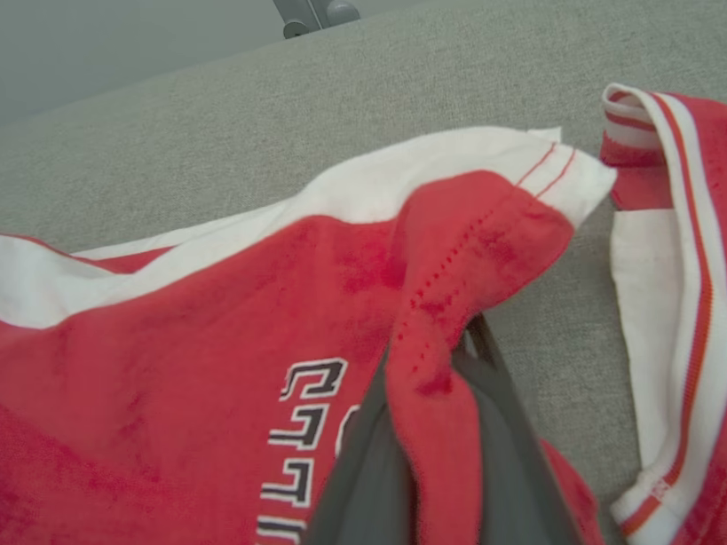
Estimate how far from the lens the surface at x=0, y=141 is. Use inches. 13.9 inches.
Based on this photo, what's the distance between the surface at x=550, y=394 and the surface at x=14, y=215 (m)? 0.316 meters.
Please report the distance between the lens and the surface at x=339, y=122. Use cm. 22.4 centimeters.
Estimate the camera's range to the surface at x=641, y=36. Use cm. 19.1 centimeters.
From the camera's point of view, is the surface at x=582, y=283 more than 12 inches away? No.
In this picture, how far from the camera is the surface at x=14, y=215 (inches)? 11.1 inches.
